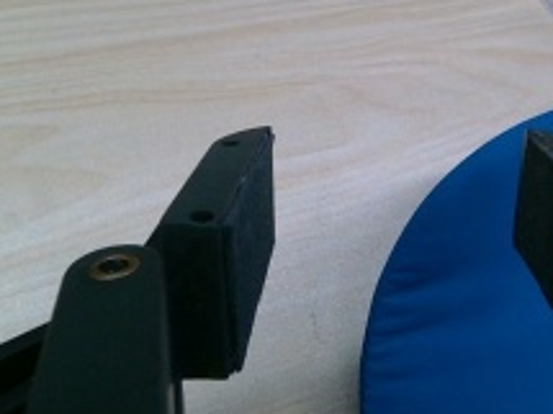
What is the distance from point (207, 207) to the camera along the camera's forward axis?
0.081 m

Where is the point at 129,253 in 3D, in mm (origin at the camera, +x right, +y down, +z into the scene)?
(-19, 6, 78)

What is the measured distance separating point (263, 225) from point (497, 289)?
0.061m

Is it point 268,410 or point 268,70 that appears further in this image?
point 268,70

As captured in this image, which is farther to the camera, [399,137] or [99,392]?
[399,137]

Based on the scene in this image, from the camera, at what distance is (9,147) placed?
6.90 inches

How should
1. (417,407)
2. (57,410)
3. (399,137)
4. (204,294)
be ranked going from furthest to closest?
(399,137) → (417,407) → (204,294) → (57,410)

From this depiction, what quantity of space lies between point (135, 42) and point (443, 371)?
0.148m

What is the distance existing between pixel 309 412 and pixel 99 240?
0.238 ft

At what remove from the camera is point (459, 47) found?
0.665 feet

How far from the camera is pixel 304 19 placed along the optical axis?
0.682 ft

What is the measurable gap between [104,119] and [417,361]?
0.119 metres

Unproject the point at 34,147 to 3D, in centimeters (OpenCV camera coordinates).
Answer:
(-7.0, -1.8, 17.5)

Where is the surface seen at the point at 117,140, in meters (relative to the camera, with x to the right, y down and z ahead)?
(-0.047, -0.021, 0.177)

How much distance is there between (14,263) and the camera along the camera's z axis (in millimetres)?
156

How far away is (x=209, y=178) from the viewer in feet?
0.294

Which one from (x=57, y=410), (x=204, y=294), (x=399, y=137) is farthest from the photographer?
(x=399, y=137)

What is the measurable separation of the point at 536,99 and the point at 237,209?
152 millimetres

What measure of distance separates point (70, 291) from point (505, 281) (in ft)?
0.303

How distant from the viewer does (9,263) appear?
156mm

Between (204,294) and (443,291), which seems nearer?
(204,294)

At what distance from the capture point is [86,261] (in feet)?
0.255

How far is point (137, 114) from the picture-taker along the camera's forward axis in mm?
183
